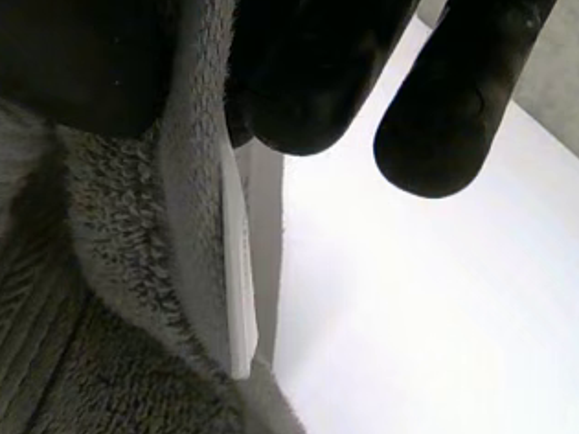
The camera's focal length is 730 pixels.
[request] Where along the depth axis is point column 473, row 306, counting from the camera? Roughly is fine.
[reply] 346mm.
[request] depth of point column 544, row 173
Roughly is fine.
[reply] 566mm.
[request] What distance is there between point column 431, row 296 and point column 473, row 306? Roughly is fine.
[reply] 28mm.
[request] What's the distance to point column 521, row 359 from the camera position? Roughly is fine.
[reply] 337mm.
